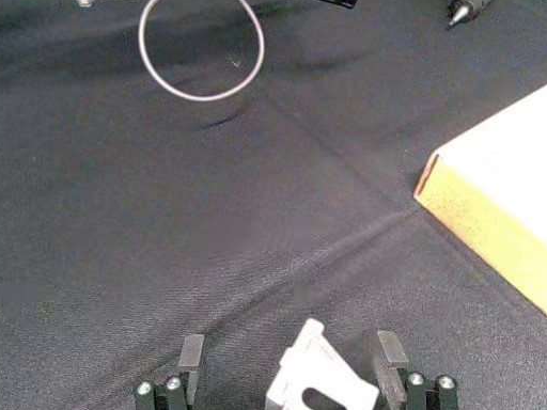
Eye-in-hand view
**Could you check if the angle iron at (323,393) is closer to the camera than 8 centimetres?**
no

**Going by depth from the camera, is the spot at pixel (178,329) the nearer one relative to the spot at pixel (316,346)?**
no

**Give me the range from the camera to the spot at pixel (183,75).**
32.4 centimetres

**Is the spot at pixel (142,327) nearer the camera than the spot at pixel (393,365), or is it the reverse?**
the spot at pixel (393,365)

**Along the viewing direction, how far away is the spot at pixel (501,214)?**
21.6 centimetres

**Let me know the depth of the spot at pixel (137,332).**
20.3 centimetres

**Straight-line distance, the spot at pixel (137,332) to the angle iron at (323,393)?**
9.2 centimetres

